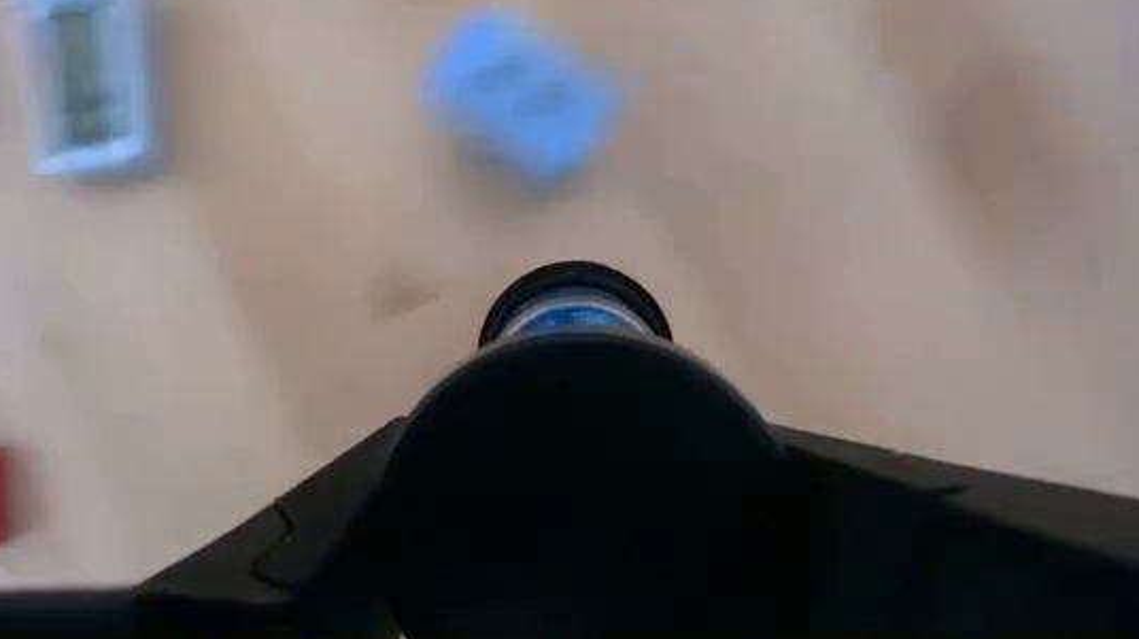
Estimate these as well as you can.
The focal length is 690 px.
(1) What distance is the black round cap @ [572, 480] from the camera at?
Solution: In this image, the depth of the black round cap @ [572, 480] is roughly 7.5 cm.
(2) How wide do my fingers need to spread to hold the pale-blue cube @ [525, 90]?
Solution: The span of the pale-blue cube @ [525, 90] from edge to edge is 6.4 cm.
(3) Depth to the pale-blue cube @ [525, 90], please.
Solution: Seen from the camera, the pale-blue cube @ [525, 90] lies at a depth of 23.5 cm.
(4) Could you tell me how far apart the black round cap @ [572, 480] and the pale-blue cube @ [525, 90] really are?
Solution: The 3D distance between the black round cap @ [572, 480] and the pale-blue cube @ [525, 90] comes to 18.8 cm.
